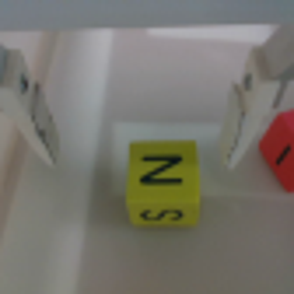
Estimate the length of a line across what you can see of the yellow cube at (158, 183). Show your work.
True span: about 3.4 cm
Endpoints: (127, 183), (197, 183)
Span in the image = 197 - 127 = 70 px
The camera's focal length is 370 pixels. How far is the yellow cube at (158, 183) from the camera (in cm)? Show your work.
Depth = focal length * true span / span in the image = 370 * 3.4 / 70 = 18.0 cm
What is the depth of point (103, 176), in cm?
21.6
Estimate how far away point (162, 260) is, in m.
0.19
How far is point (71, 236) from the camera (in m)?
0.20
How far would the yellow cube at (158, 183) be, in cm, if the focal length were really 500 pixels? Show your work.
Depth = focal length * true span / span in the image = 500 * 3.4 / 70 = 24.3 cm
